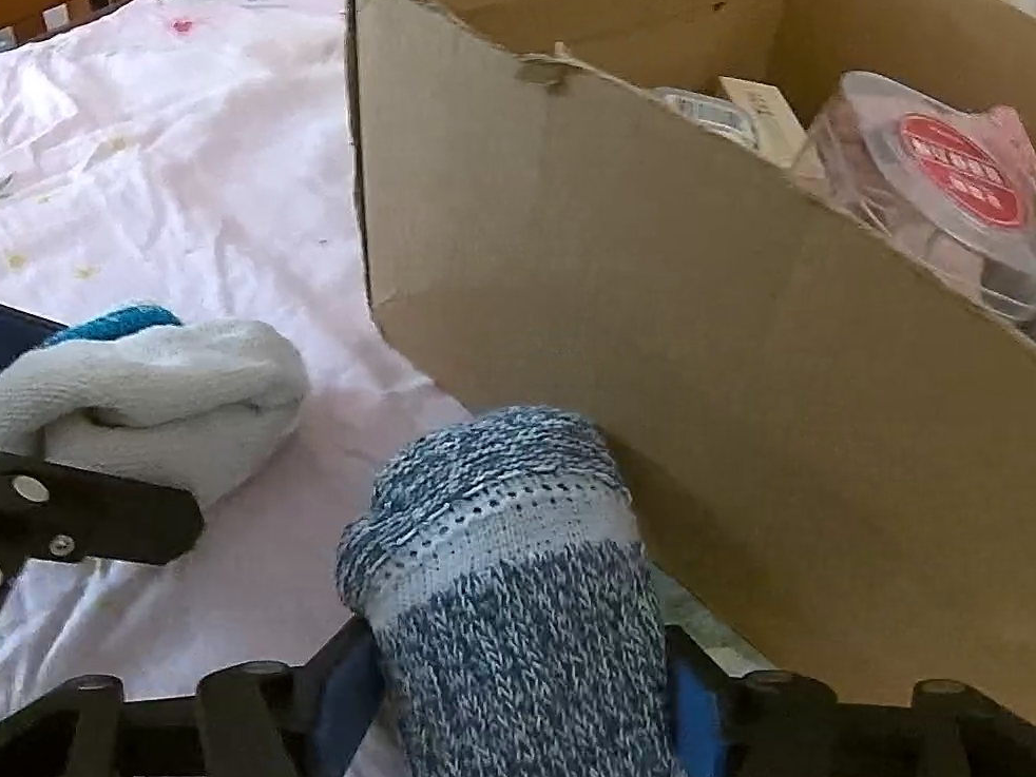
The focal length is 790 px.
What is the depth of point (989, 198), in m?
0.169
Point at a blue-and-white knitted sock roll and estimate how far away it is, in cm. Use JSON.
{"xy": [516, 629], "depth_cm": 12.5}
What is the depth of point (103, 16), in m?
0.382
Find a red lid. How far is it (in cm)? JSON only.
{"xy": [959, 176], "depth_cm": 17.0}
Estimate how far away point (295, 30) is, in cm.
34.6
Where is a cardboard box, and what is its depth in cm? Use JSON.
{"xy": [653, 366], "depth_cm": 13.5}
